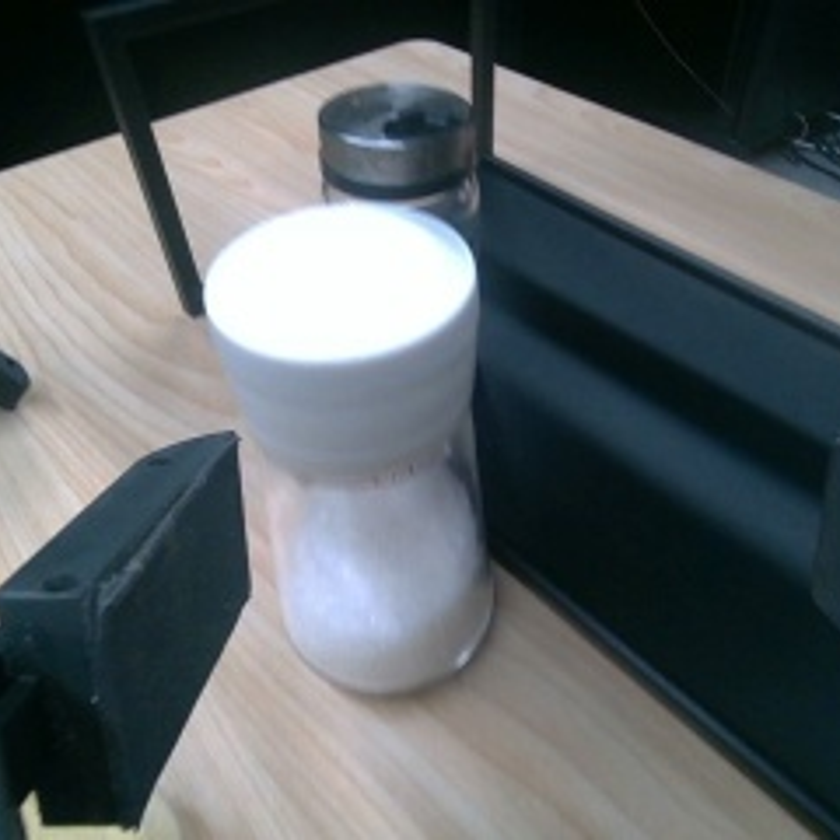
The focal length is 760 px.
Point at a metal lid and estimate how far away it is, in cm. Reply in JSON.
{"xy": [400, 141], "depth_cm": 22.7}
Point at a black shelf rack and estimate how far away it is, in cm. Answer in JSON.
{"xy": [768, 456], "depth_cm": 26.8}
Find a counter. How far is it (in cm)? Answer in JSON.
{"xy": [64, 299], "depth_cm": 35.7}
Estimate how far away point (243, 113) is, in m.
0.503
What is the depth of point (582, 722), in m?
0.211
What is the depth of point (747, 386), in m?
0.295
